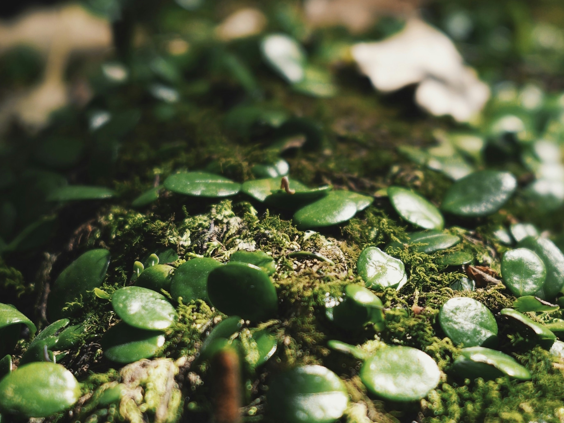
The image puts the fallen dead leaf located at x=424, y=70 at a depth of 190 millimeters.
